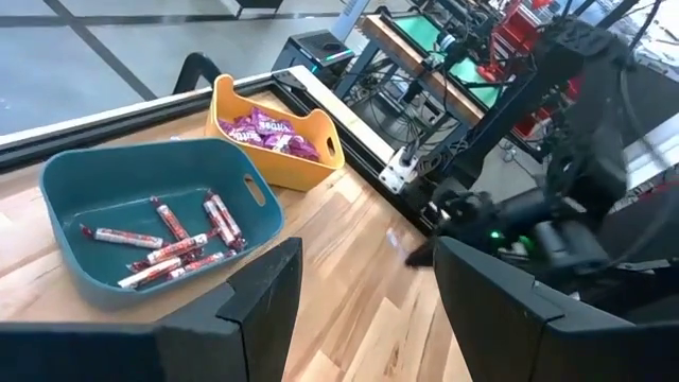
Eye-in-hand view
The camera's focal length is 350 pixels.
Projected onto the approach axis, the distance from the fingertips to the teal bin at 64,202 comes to 0.21 m.
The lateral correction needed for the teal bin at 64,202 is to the left.
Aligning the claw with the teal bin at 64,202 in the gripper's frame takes 0.28 m to the left and 0.06 m down.
